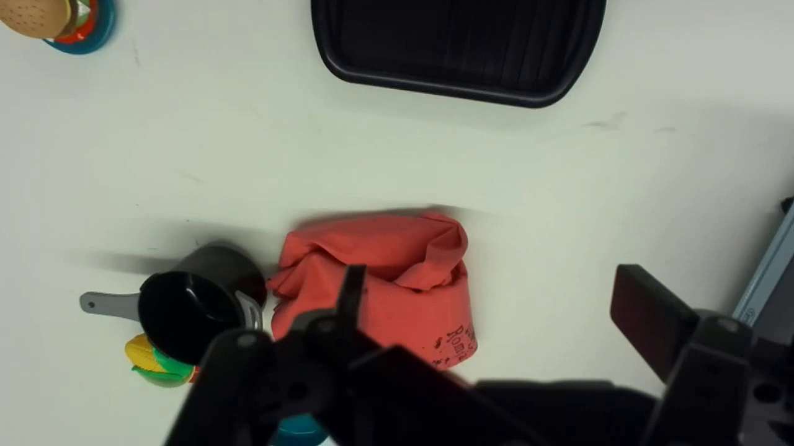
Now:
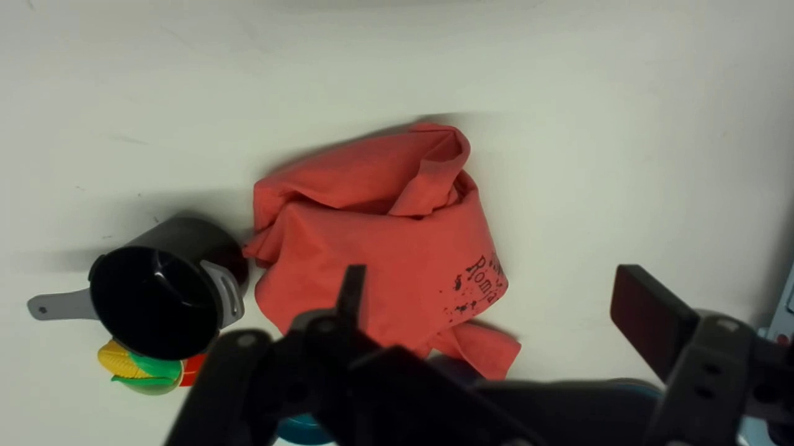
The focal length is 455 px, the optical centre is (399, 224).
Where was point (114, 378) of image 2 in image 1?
[134, 368]
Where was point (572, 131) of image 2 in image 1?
[550, 239]
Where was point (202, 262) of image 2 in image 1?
[237, 293]
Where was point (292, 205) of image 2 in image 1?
[315, 255]
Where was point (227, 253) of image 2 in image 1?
[254, 284]
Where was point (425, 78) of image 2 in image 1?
[442, 177]
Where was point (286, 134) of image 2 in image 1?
[322, 198]
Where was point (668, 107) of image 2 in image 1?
[626, 235]
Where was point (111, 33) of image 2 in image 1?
[197, 95]
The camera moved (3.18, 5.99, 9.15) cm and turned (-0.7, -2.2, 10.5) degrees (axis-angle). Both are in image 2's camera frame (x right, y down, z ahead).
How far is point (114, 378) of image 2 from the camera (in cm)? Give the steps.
Same point in image 1: (134, 368)
Lens distortion: small
Without the rotation = (134, 368) rotated by (0.7, 2.2, -10.5) degrees = (187, 402)
Shift in x = 187 - 114 = 73 px
Pixels from centre = 187 - 399 = -212 px
Depth = (focal length × move right - pixels from centre × move ahead) / shift = (455 × 3.18 - (-212) × 9.15) / 73 = (1446.9 - (-1939.8)) / 73 = 3386.7 / 73 = 46.4 cm
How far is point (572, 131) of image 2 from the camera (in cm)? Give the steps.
Same point in image 1: (550, 239)
Lens distortion: small
Without the rotation = (550, 239) rotated by (0.7, 2.2, -10.5) degrees = (569, 204)
Shift in y = 204 - 131 = 73 px
Pixels from centre = 204 - 224 = -20 px
Depth = (focal length × move down - pixels from centre × move ahead) / shift = (455 × 5.99 - (-20) × 9.15) / 73 = (2725.45 - (-183)) / 73 = 2908.45 / 73 = 39.8 cm
